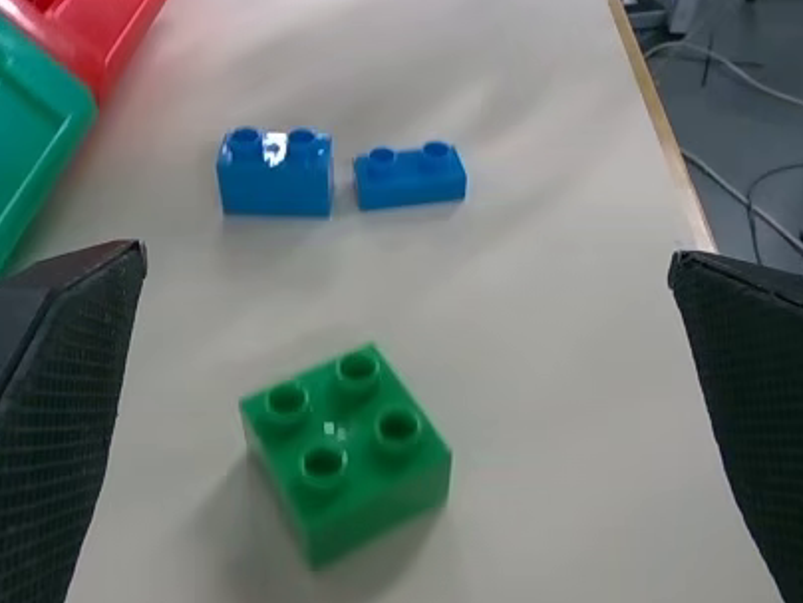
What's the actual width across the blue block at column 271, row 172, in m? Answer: Somewhere near 0.034 m.
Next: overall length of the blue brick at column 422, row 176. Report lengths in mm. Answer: Somewhere around 32 mm.
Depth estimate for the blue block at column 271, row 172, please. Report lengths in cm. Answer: About 22.9 cm.
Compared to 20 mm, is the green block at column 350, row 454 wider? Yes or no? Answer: Yes
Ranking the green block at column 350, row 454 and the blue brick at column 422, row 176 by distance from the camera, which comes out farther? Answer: Looks like the blue brick.
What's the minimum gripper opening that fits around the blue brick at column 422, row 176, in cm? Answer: Somewhere near 1.7 cm.
